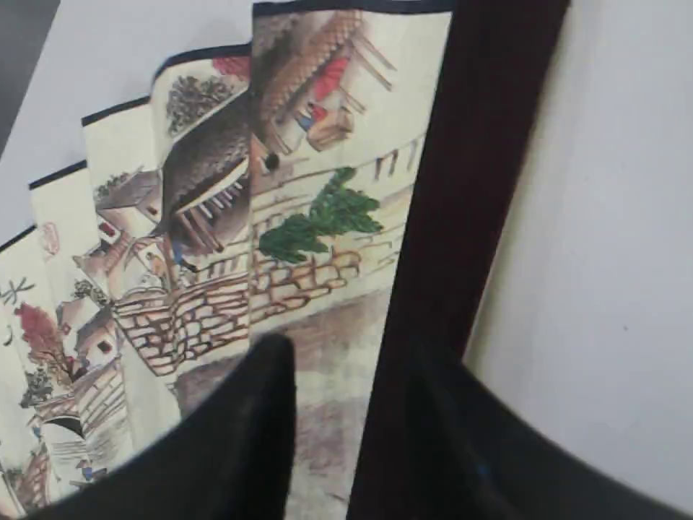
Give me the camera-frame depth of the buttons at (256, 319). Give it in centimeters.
not found
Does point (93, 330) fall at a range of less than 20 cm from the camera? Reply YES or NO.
NO
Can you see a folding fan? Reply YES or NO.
YES
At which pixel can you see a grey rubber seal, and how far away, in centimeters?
no grey rubber seal in this image
